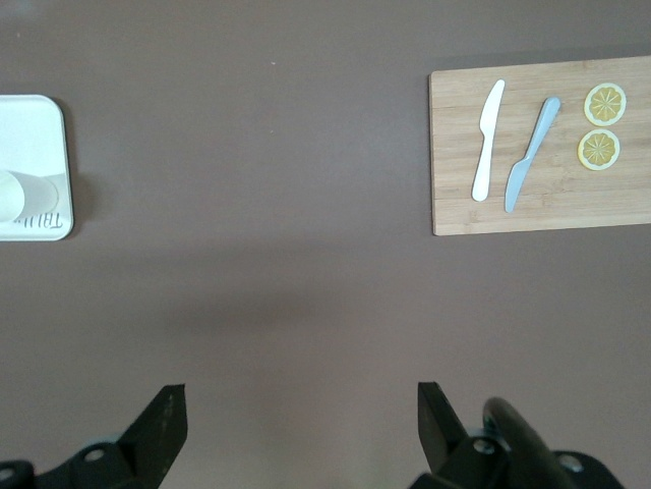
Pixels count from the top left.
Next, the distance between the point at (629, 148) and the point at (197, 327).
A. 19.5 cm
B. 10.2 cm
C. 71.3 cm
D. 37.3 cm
C.
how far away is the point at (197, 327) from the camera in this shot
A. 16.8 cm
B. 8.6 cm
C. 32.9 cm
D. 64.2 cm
D.
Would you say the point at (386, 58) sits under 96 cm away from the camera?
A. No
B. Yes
B.
